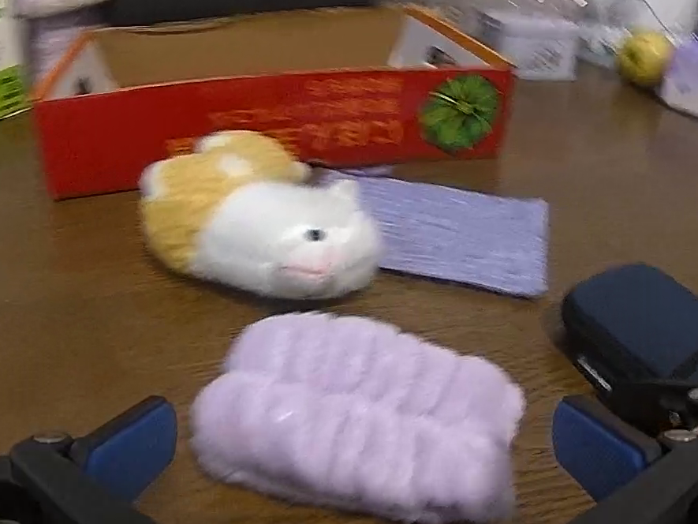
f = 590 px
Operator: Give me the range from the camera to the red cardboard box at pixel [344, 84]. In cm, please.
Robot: Estimated at 35.9 cm.
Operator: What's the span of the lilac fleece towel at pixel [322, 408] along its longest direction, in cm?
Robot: around 9.4 cm
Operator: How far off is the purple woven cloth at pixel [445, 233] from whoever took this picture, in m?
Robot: 0.321 m from the camera.
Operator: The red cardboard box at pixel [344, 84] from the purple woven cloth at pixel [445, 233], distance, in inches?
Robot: That's roughly 4.6 in.
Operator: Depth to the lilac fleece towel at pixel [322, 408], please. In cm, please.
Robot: Approximately 16.3 cm.
